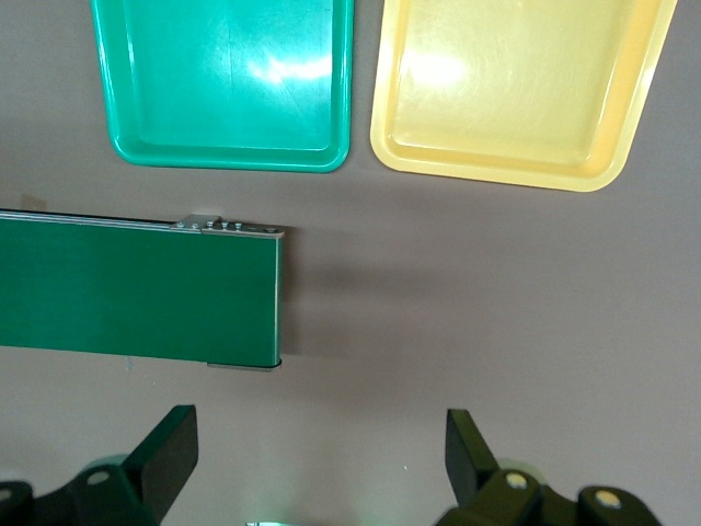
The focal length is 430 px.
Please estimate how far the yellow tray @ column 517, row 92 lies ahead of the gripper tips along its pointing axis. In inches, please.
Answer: Roughly 11.7 in.
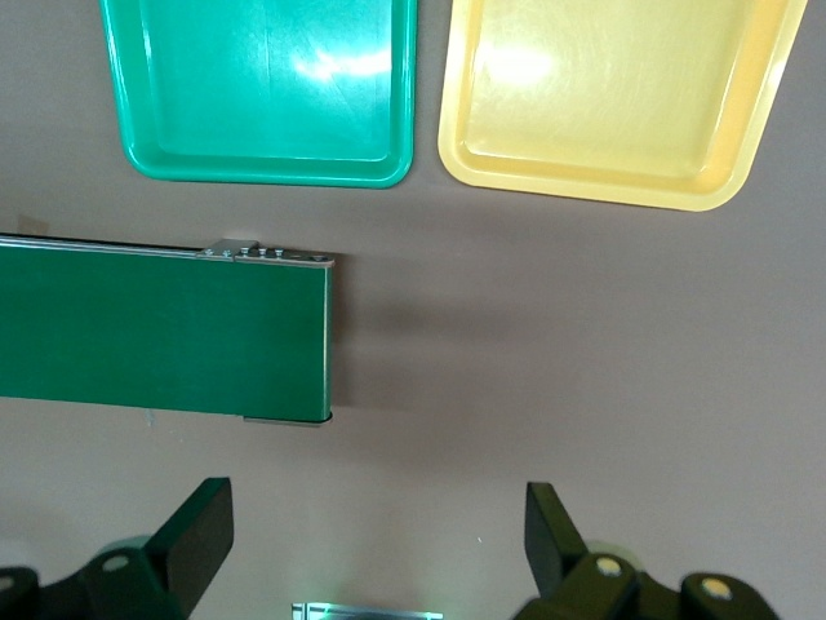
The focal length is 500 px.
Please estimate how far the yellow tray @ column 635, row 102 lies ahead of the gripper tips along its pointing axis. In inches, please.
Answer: Roughly 11.2 in.
